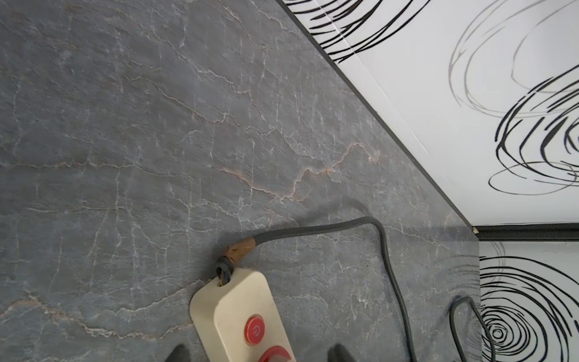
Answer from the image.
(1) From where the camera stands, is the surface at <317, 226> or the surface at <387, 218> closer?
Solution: the surface at <317, 226>
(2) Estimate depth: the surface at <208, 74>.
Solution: 216 mm
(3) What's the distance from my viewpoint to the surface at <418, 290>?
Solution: 451 mm
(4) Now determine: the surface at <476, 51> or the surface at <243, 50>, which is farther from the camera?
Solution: the surface at <476, 51>
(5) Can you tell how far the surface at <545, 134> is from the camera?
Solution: 468 mm
